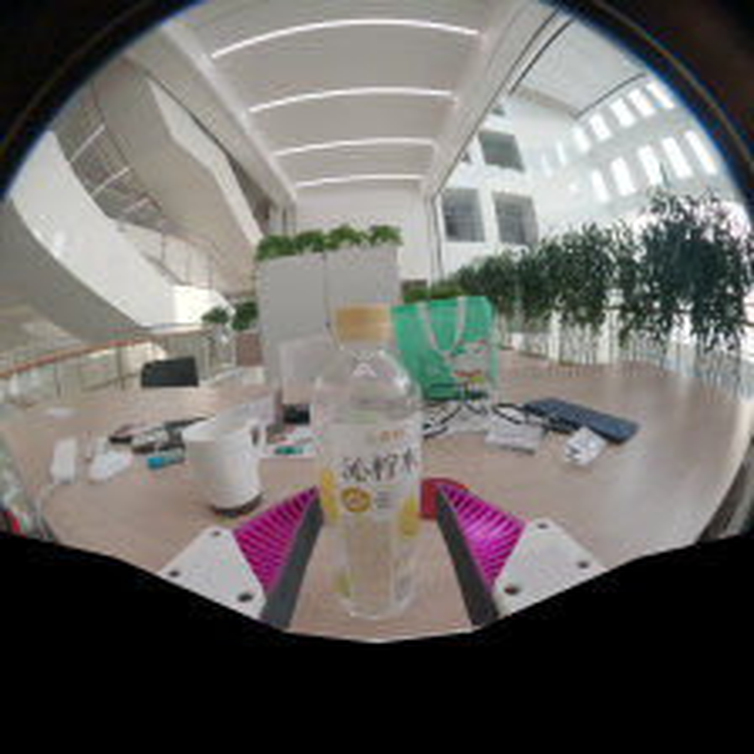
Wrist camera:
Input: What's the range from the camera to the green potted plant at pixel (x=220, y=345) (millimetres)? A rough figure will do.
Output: around 3274 mm
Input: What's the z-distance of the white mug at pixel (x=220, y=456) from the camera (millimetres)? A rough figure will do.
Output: around 281 mm
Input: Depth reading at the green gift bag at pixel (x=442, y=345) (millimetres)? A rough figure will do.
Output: around 705 mm
